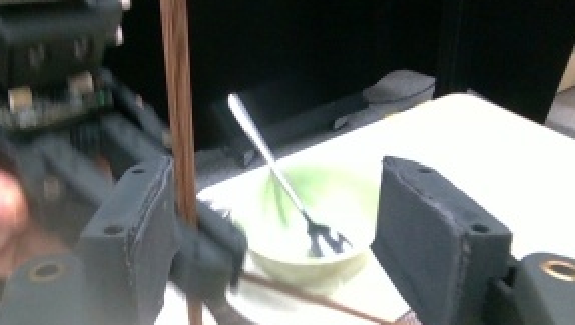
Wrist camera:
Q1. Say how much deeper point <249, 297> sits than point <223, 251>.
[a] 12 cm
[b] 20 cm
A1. [b]

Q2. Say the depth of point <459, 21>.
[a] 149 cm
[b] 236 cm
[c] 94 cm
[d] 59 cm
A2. [a]

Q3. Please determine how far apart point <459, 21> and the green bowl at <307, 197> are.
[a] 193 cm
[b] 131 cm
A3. [b]

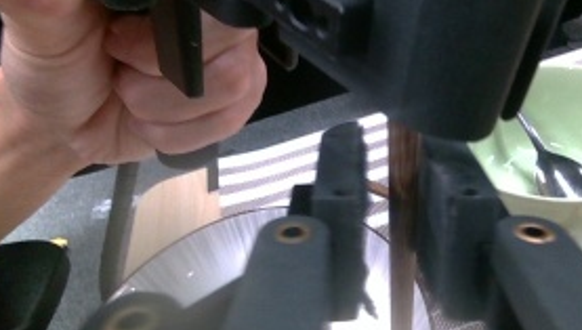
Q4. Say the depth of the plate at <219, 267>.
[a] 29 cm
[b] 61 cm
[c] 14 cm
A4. [a]

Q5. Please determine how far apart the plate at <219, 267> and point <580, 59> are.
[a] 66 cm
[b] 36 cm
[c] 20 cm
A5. [b]

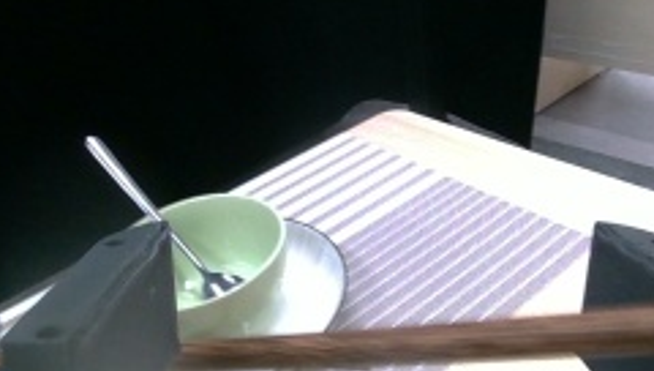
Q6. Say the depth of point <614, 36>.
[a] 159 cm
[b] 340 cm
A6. [a]

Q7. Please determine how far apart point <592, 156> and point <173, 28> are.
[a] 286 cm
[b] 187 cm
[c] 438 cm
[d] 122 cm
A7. [d]

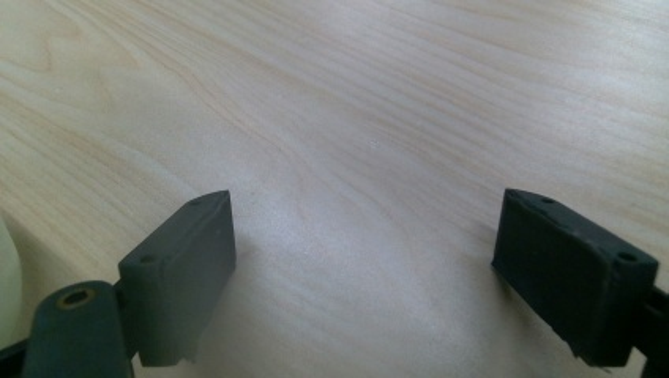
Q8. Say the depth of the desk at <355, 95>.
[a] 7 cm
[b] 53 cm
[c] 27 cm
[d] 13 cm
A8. [d]

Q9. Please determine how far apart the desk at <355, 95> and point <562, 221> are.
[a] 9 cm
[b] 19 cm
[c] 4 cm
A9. [a]

